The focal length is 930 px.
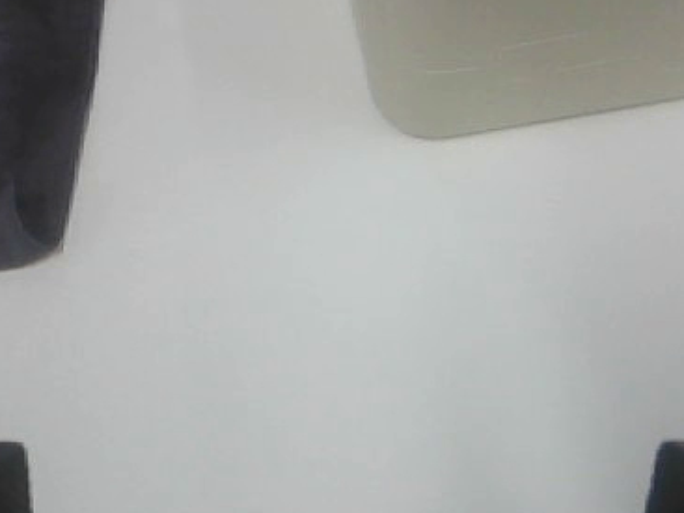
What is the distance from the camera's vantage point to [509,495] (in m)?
0.367

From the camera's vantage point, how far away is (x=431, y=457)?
0.374m

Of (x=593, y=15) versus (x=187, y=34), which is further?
(x=187, y=34)

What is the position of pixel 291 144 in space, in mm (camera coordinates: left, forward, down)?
(23, 434, -52)

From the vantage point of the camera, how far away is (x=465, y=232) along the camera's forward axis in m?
0.415

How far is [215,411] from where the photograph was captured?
384 mm

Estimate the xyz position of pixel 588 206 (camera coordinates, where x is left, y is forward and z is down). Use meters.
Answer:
(-0.110, 0.418, -0.022)

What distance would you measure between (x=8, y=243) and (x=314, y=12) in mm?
184

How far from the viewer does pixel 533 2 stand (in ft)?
1.129

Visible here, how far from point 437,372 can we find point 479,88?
120 millimetres

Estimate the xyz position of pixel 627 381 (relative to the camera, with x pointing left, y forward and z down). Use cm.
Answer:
(-11.7, 38.5, 5.2)

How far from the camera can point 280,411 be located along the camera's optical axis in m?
0.383

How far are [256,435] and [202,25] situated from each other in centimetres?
20.8

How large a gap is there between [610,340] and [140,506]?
20.4 centimetres

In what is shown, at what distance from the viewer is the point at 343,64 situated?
45.1 centimetres

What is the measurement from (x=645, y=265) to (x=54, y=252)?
0.850 feet

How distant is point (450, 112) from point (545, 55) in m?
0.051

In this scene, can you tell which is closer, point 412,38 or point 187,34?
point 412,38

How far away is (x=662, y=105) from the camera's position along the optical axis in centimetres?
43.9

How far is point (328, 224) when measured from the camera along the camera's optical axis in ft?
1.369
